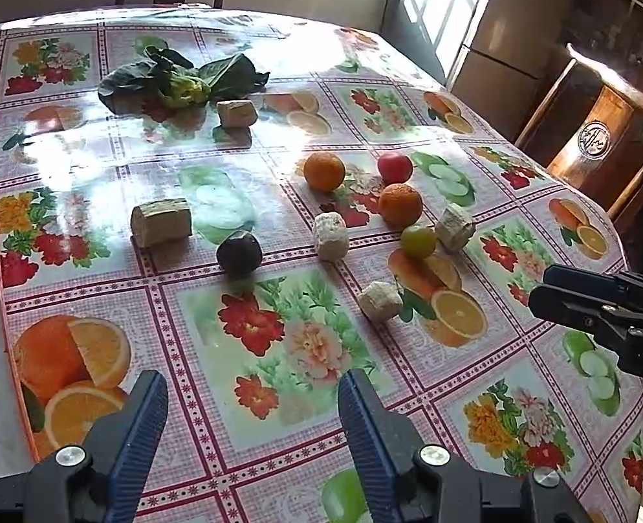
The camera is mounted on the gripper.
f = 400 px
the spot at (37,282) camera distance (centimetres): 19
the spot at (37,282) to the spot at (209,171) dist (centimetres): 16
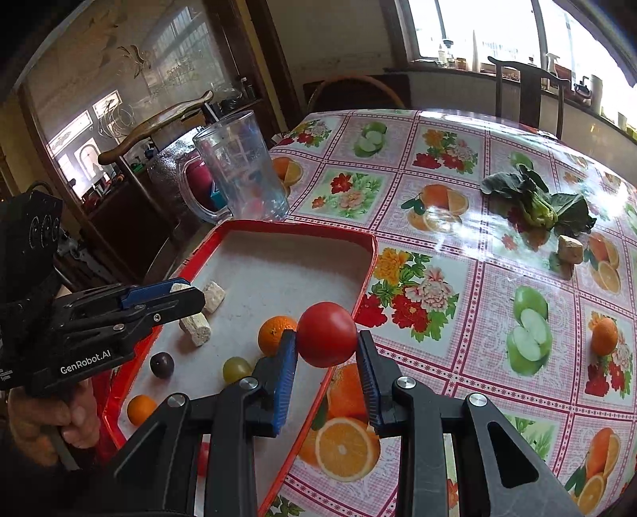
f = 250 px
the green grape at (236,369) camera distance (centimetres): 17
the small mandarin at (141,409) to the spot at (363,407) dist (centimetres): 20
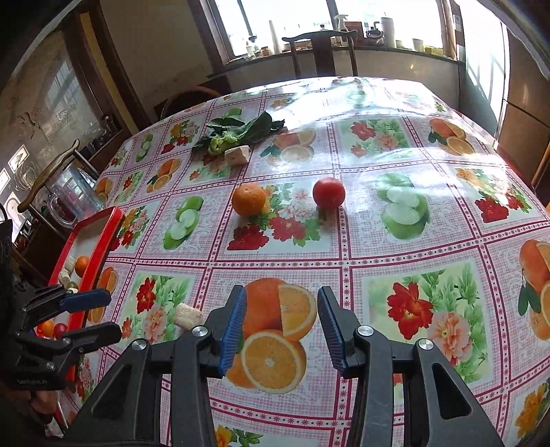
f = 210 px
the red tomato at (328,193) camera distance (centimetres): 19
the red tomato at (328,193) to the red tray at (100,248) dist (centimetres): 33
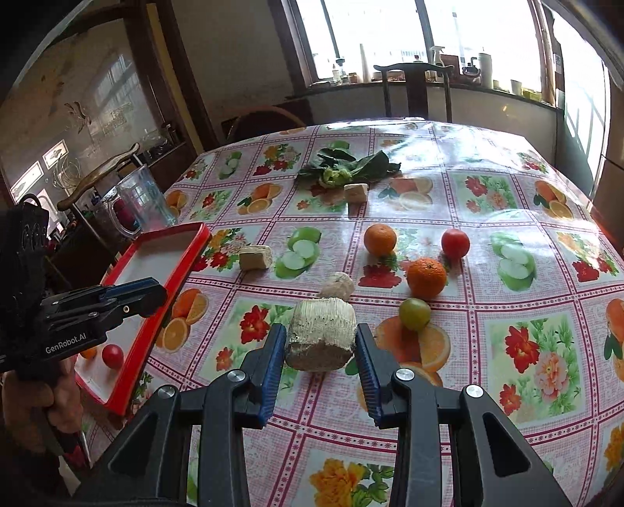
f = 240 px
the red tomato-like fruit at (454,243) camera distance (centimetres): 21
the red tomato-like fruit at (454,243) to the small green fruit at (414,313) dist (centimetres): 10
